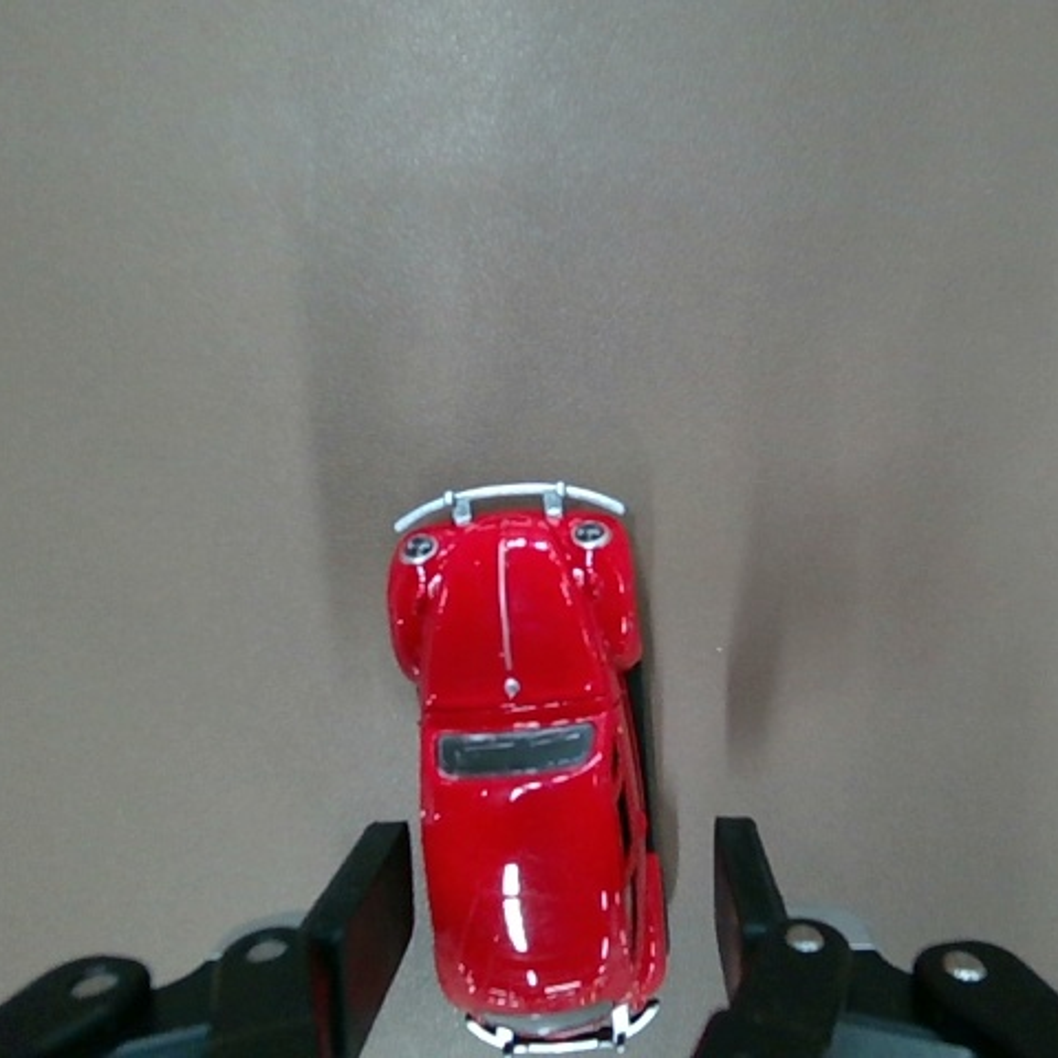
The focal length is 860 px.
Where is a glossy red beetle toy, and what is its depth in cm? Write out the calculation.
Location: (514, 622)
Opposite edges: (421, 780), (640, 758)
Apparent size = sqrt((640 - 421)**2 + (780 - 758)**2) = 220 px
Real size ~ 3.9 cm
Depth = focal length * real size / apparent size = 860 * 3.9 / 220 = 15.2 cm
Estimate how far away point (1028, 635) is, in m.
0.174
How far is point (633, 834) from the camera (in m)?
0.153
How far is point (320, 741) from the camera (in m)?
0.176
